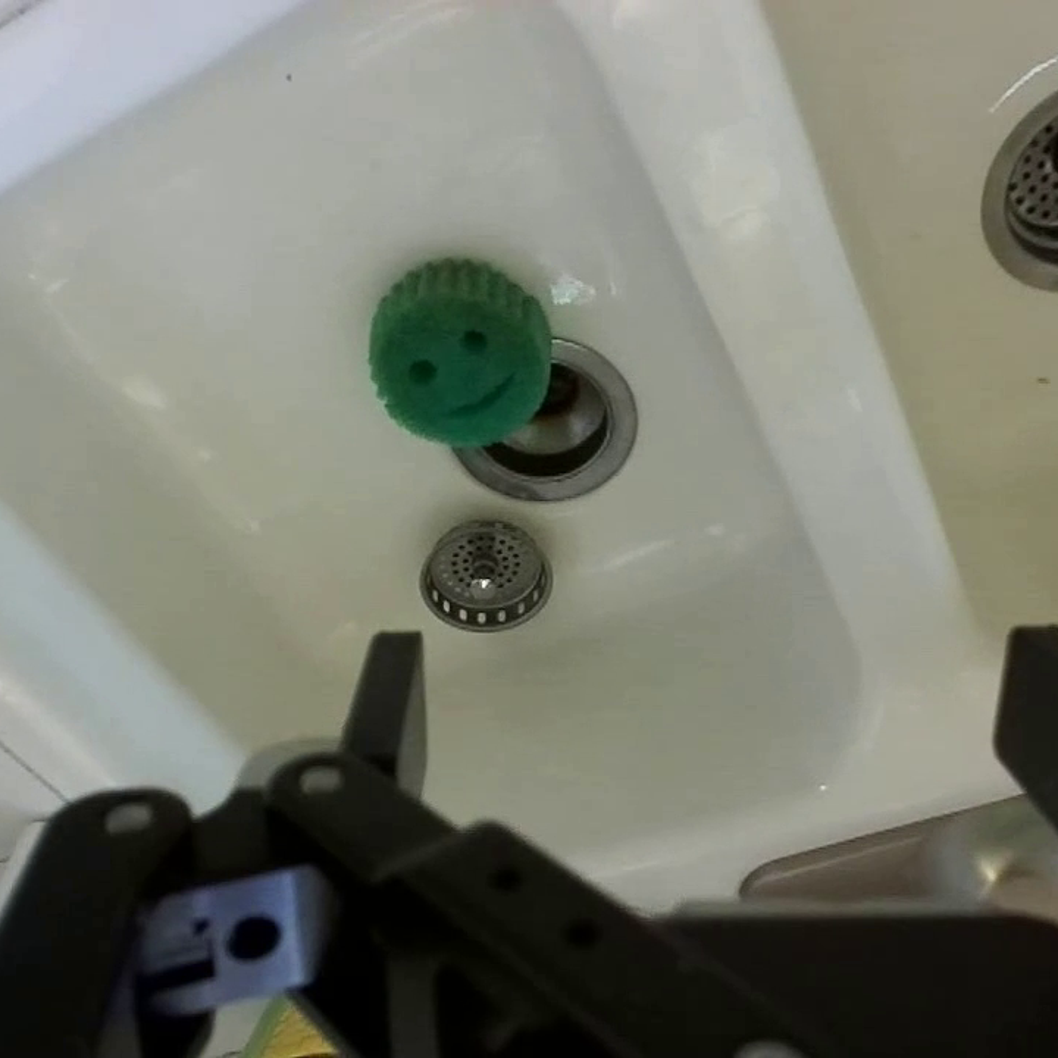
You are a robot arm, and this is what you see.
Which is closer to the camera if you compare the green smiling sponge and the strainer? The green smiling sponge
